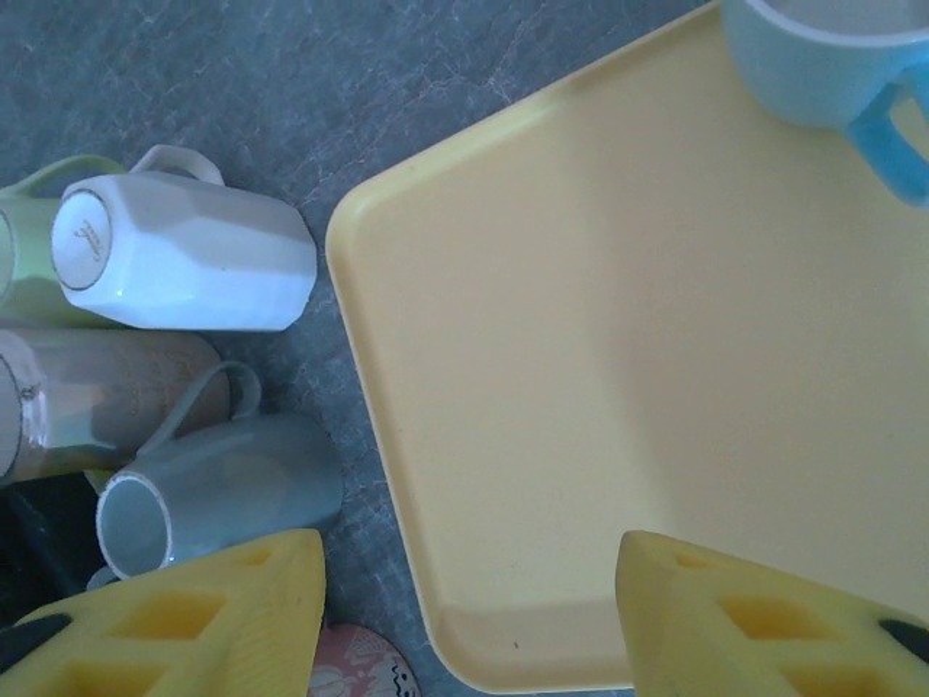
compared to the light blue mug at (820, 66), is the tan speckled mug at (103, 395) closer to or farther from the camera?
farther
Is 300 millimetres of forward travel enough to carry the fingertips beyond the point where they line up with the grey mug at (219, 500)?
yes
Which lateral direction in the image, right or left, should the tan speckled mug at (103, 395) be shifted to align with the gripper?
right
